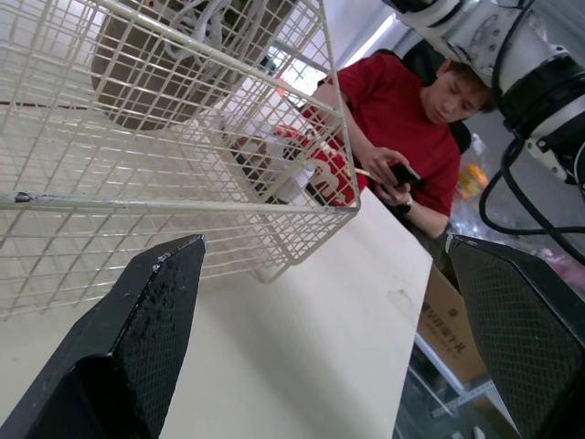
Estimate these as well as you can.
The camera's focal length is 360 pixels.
viewer distance to the spot at pixel (139, 338): 0.062 metres
the spot at pixel (298, 160) depth from viewpoint: 0.322 metres
proximity winner the spot at pixel (369, 265) vs the spot at pixel (447, 152): the spot at pixel (369, 265)
the spot at pixel (139, 338) → the spot at pixel (300, 416) length: 0.211 metres
camera-nearest of the spot at pixel (291, 326) and the spot at pixel (463, 84): the spot at pixel (291, 326)
measured depth of the spot at pixel (300, 416): 0.238 metres
the spot at pixel (447, 152)–the spot at pixel (291, 326) distance: 1.093 metres
